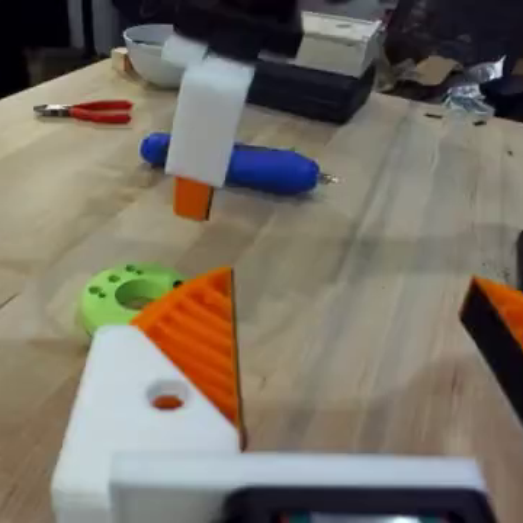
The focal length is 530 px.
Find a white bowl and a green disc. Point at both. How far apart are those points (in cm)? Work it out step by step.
White bowl: pixel (141, 45), depth ≈ 78.0 cm
Green disc: pixel (132, 284), depth ≈ 41.5 cm
Offset in the image plane ≈ 34.3 cm
Depth offset = 78.0 - 41.5 = 36.5 cm
Straight-line distance = √(offset in the image plane² + depth offset²) = √(34.3² + 36.5²) = 50.1 cm
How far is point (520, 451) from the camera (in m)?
0.339
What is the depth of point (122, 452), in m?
0.115
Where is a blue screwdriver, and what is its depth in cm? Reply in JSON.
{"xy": [275, 172], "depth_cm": 56.6}
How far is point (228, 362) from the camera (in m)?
0.150
